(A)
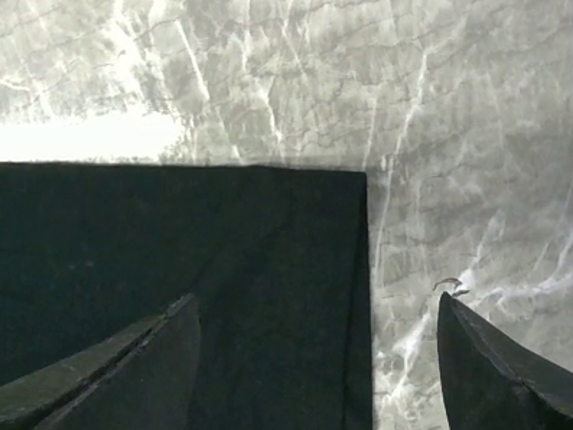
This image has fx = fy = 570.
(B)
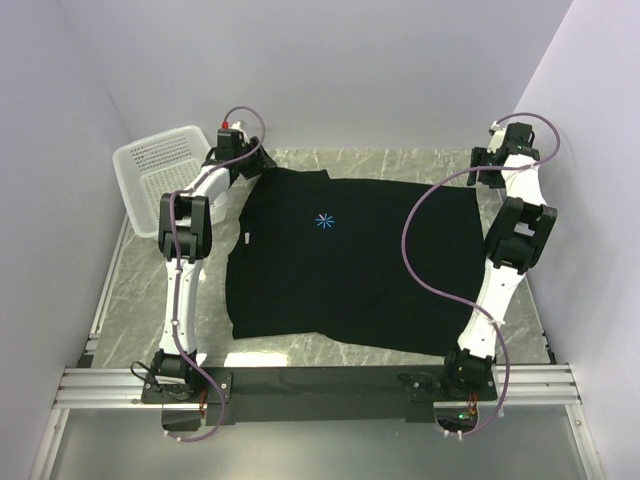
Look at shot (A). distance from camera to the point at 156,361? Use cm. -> ~11.5 cm
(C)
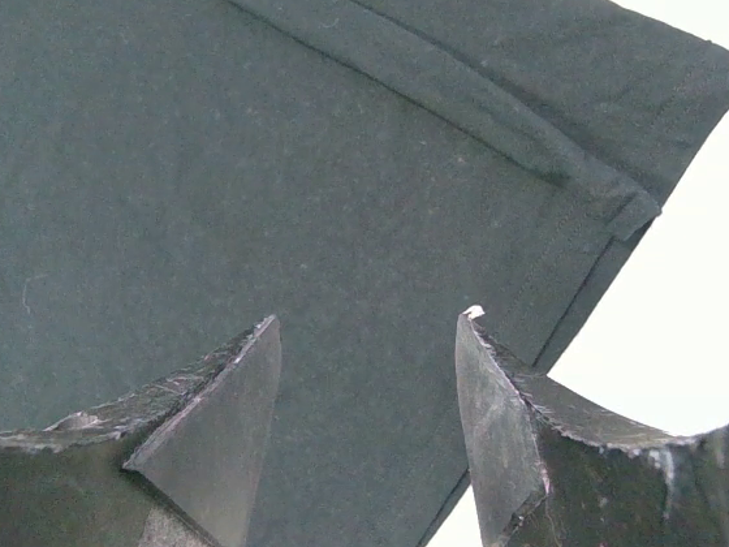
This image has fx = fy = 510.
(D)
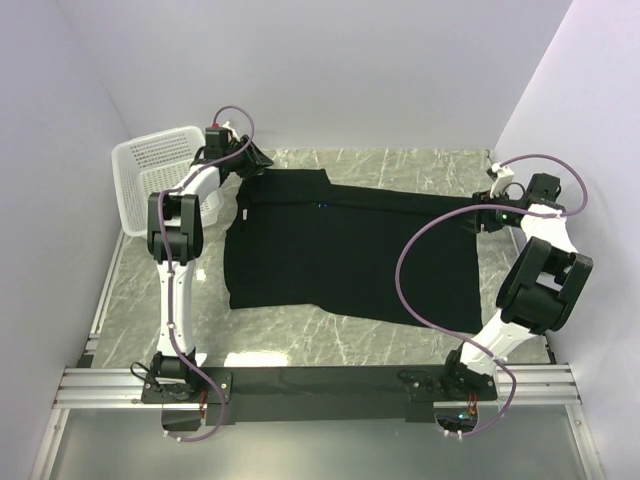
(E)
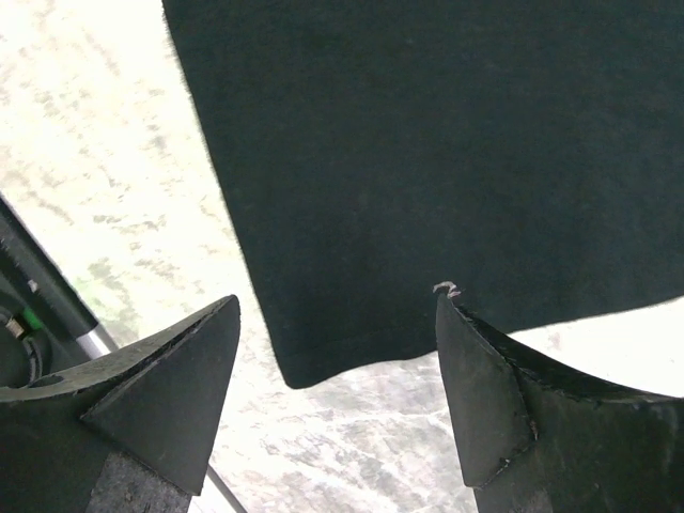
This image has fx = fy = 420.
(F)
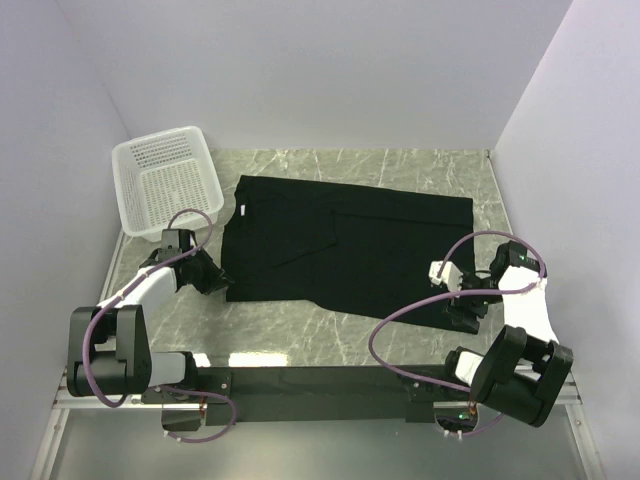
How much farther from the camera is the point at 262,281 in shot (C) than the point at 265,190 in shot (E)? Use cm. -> 8.3 cm
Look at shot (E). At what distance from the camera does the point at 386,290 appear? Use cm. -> ~20.6 cm
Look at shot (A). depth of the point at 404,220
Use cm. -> ~19.5 cm
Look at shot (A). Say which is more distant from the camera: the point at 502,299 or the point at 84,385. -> The point at 502,299
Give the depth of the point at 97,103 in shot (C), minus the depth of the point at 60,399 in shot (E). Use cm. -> 23.4 cm
